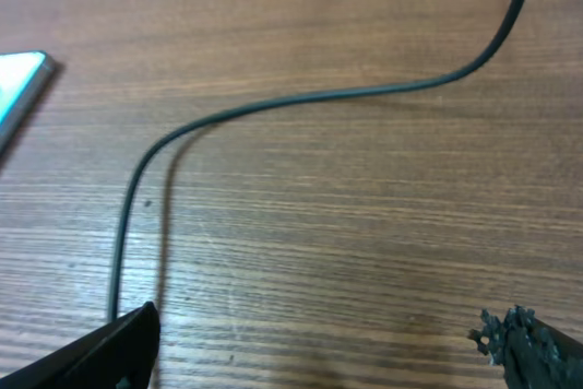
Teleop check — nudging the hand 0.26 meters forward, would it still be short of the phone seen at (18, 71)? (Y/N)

N.

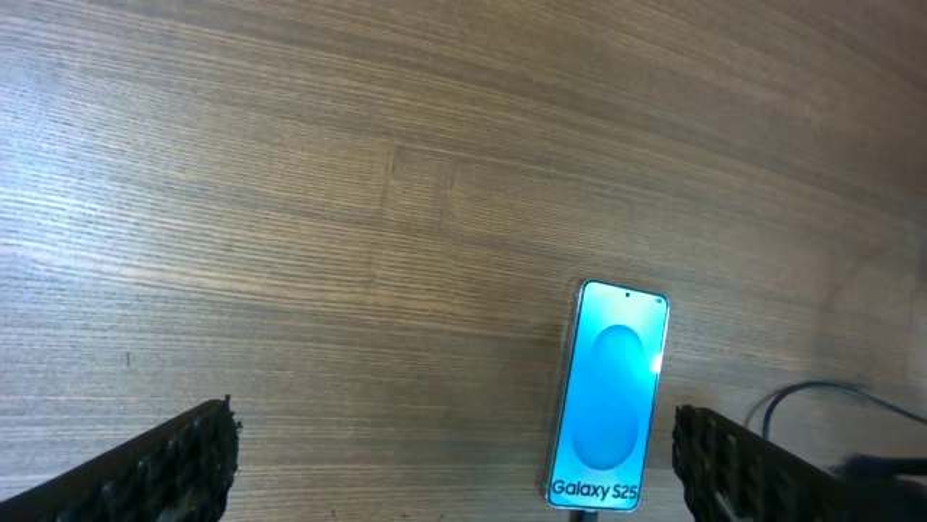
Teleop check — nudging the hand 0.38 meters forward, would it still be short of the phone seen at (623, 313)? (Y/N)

N.

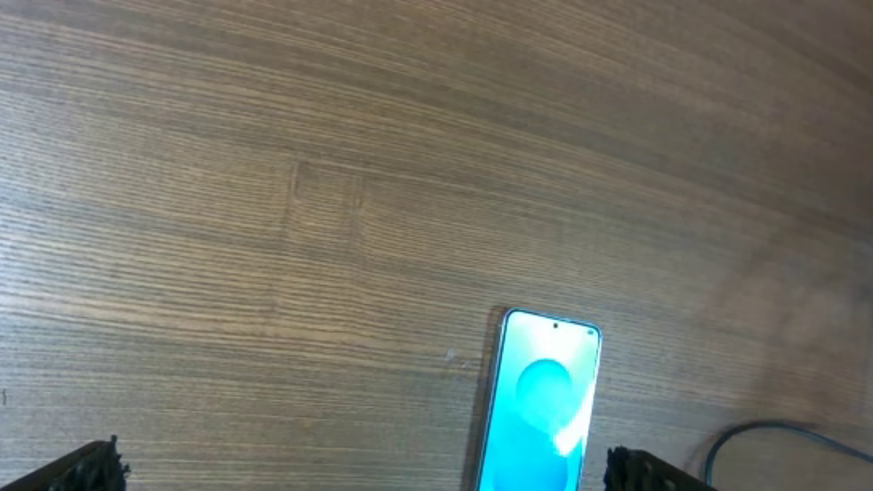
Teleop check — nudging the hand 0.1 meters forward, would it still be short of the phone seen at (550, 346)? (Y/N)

Y.

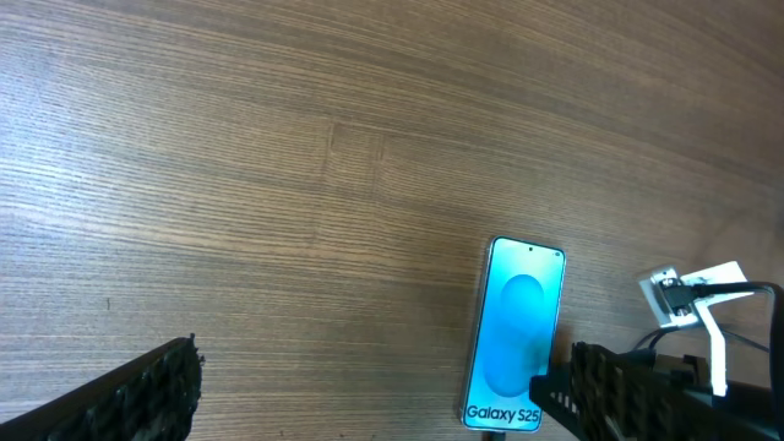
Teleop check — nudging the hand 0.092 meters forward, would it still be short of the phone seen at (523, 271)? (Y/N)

Y.

